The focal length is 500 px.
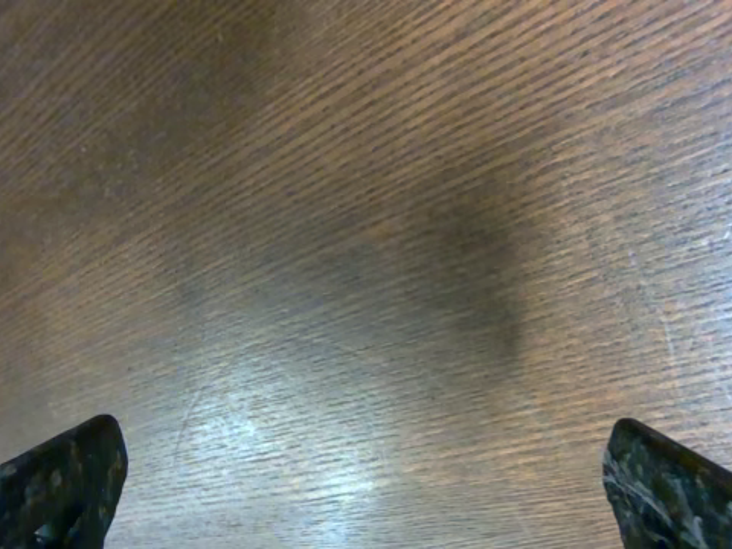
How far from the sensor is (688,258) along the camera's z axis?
10.7cm

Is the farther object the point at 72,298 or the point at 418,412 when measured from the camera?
the point at 72,298

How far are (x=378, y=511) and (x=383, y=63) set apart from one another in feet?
0.45

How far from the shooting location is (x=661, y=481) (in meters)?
0.08

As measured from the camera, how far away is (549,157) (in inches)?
4.35

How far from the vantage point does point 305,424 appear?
6.40 inches

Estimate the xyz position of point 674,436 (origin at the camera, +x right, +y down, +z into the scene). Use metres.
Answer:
(0.076, 0.040, 0.121)

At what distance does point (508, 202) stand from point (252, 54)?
75 mm

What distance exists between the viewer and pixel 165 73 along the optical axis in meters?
0.14

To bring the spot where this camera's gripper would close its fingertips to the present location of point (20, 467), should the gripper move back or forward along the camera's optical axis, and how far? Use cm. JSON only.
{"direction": "back", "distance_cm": 2.3}

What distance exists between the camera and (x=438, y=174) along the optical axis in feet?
0.40

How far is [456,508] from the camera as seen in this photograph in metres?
0.15

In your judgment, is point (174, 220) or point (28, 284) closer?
point (174, 220)

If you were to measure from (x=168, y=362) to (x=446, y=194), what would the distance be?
0.381ft

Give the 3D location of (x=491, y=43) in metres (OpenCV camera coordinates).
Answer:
(0.027, -0.050, 0.107)

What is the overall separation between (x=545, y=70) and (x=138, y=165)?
0.12 metres

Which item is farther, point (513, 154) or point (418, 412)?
point (418, 412)

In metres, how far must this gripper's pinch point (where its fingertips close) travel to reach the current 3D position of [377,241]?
0.06

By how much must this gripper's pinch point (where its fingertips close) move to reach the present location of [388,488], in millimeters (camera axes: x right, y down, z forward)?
(7, 34, 64)

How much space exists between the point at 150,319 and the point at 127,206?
0.04 metres

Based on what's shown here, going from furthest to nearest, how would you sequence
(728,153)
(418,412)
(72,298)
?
(72,298) > (418,412) > (728,153)

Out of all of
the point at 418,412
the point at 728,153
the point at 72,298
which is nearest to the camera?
the point at 728,153

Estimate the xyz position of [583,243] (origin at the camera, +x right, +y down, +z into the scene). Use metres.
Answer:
(0.050, -0.007, 0.114)

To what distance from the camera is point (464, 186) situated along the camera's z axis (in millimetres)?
119

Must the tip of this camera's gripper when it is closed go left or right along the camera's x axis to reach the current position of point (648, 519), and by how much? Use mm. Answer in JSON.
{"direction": "right", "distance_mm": 48}

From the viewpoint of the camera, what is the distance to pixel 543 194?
0.11m

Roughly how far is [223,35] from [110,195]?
66 mm
